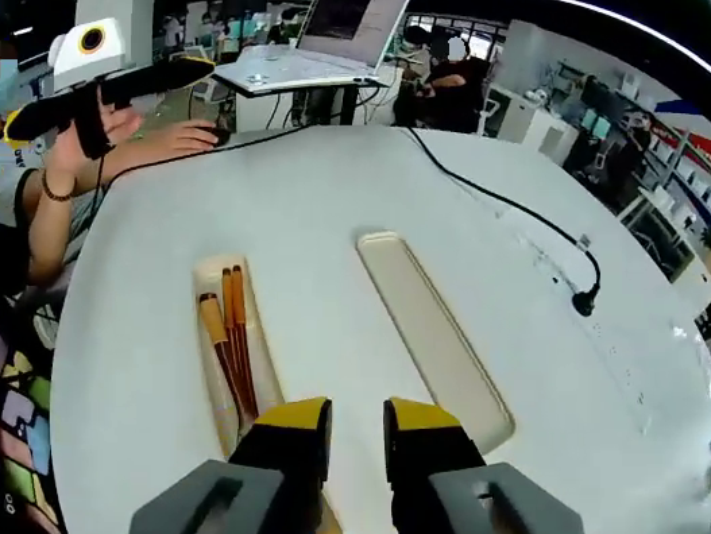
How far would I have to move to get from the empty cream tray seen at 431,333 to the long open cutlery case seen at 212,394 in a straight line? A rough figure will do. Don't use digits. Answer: eighteen centimetres
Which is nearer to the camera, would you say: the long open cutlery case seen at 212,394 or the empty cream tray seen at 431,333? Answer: the long open cutlery case
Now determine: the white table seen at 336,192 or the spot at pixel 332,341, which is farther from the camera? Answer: the white table seen at 336,192
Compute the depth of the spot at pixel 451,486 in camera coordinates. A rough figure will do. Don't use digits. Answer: five centimetres
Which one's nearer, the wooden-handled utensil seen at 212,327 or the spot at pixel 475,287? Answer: the wooden-handled utensil seen at 212,327
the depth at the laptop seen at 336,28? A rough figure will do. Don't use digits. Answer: forty-eight centimetres
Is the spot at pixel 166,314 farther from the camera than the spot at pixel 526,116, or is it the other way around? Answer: the spot at pixel 526,116
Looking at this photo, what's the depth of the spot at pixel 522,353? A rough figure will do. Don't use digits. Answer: twenty-three centimetres
